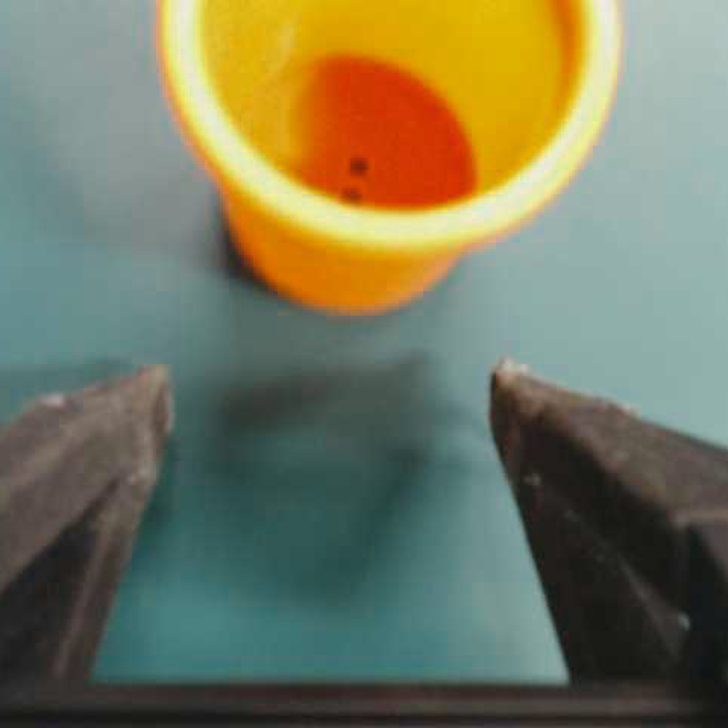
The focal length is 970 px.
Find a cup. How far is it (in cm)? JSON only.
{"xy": [375, 137], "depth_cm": 18.0}
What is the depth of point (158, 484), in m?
0.170
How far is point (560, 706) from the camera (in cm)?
8.1
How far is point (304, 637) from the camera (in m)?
0.167
